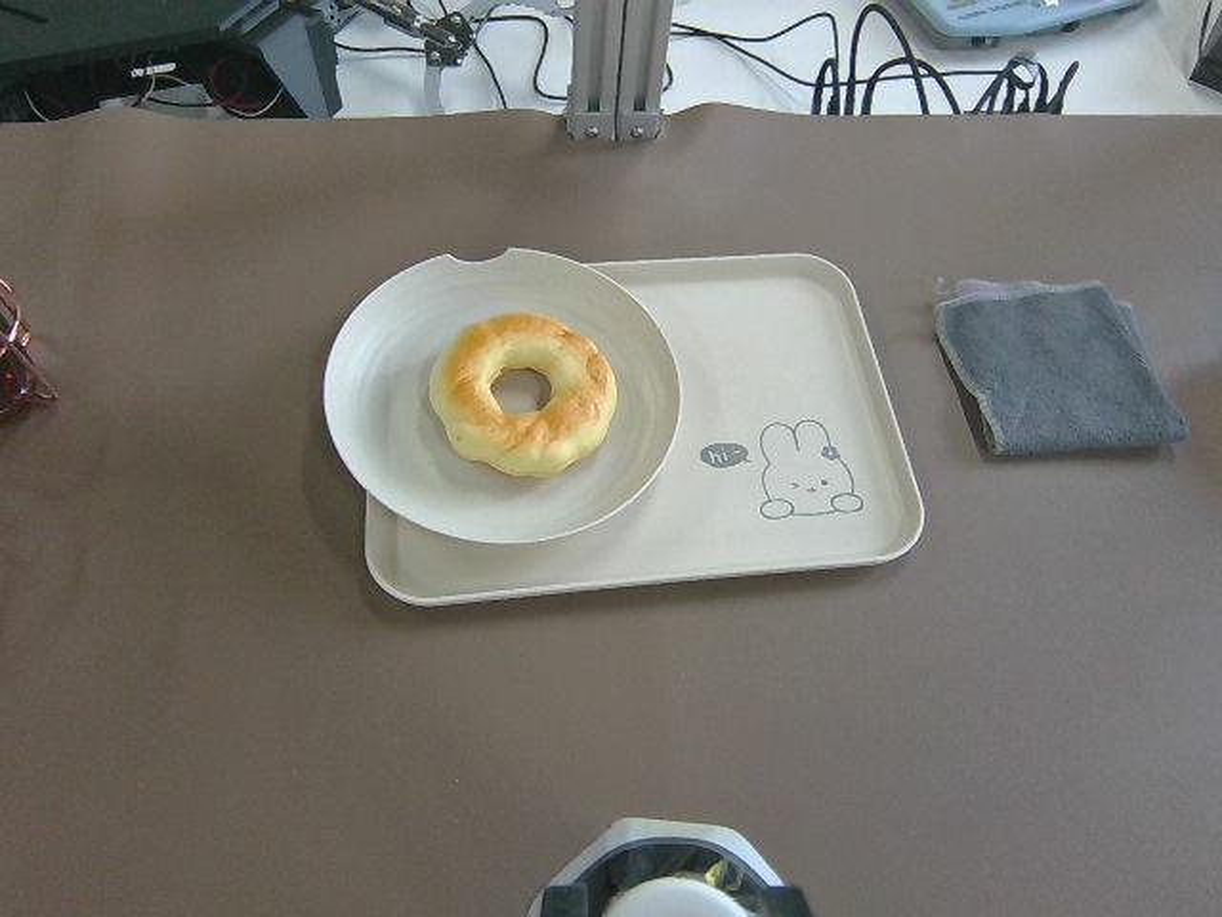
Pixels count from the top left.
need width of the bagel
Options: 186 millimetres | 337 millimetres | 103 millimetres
103 millimetres
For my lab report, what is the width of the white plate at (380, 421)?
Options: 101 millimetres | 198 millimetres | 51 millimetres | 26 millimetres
198 millimetres
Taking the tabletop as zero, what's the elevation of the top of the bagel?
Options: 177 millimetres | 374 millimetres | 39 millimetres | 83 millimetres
39 millimetres
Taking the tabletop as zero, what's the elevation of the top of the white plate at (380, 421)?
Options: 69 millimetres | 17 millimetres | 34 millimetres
34 millimetres
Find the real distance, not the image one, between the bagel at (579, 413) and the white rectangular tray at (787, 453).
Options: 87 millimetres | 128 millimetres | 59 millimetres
128 millimetres
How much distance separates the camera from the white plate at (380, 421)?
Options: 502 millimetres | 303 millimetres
502 millimetres
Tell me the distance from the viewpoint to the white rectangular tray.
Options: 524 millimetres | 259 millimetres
524 millimetres
